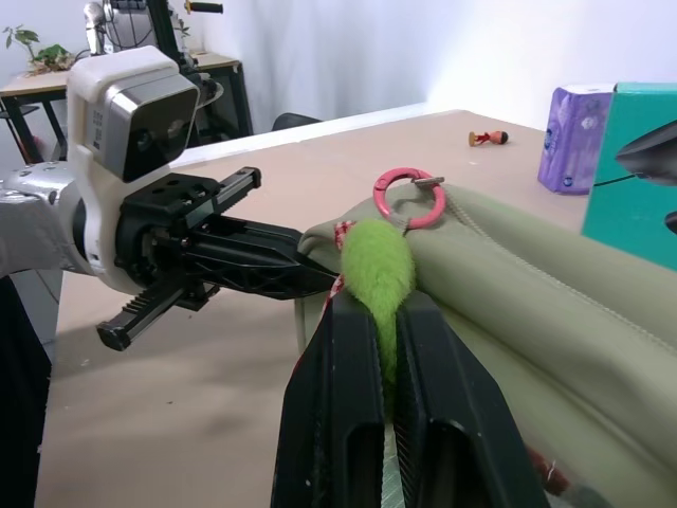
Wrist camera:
The surface at (242, 383) is how far from the camera? Tell me briefly.
=> Somewhere near 284 mm.
Do you think the surface at (178, 92) or the surface at (656, 215) is closer to the camera? Answer in a sentence.
=> Pretty sure it's the surface at (178, 92).
I'd like the distance from the camera to the surface at (380, 328). Tell me briefly.
=> Close to 78 mm.
What's the z-distance of the surface at (47, 212) from the camera? Answer in a sentence.
=> The surface at (47, 212) sits about 203 mm away.
Please give distance of the surface at (242, 383) from the surface at (167, 449). Tell me briefly.
=> Looks like 60 mm.
How much distance separates the camera from the surface at (84, 243)? Tell me briefly.
=> Somewhere near 203 mm.
How far does the camera sit from the surface at (167, 449)? Tell me briefly.
=> Close to 245 mm.
